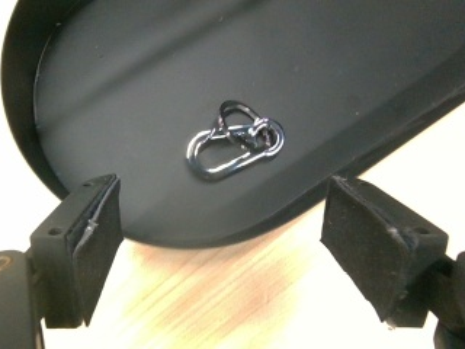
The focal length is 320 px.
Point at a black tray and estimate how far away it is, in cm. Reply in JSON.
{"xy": [124, 70], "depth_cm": 15.9}
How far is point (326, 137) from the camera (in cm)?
16.2
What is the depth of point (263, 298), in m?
0.148
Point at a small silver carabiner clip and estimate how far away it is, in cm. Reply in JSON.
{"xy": [256, 137], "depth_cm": 15.8}
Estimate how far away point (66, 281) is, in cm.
6.8
